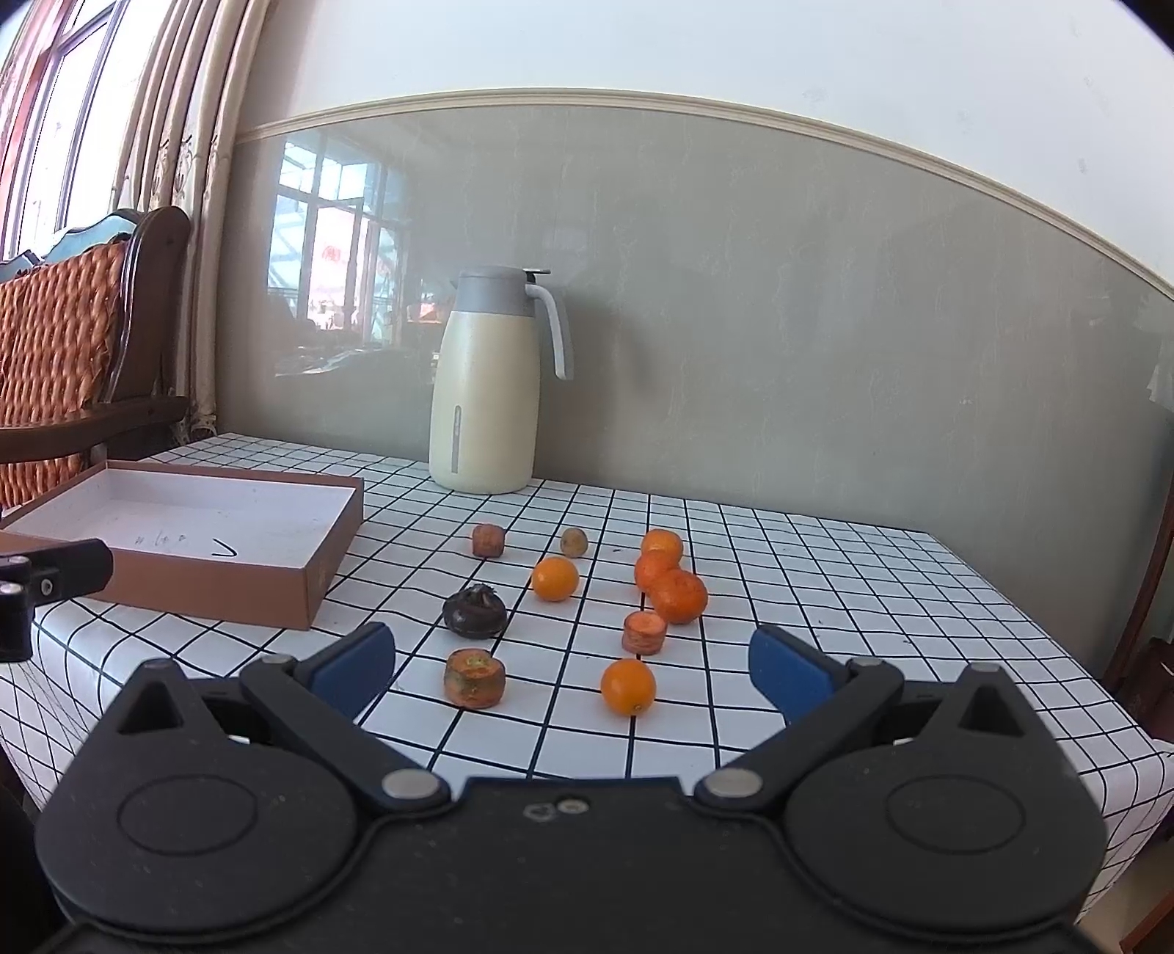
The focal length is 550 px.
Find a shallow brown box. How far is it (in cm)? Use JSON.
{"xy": [316, 573], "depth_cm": 35.2}
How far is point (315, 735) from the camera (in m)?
0.06
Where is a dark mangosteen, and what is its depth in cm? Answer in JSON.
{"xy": [476, 610], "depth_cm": 35.2}
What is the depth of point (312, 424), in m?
0.81
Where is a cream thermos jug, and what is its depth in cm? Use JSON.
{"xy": [491, 381], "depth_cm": 61.6}
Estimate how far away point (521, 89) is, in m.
0.63
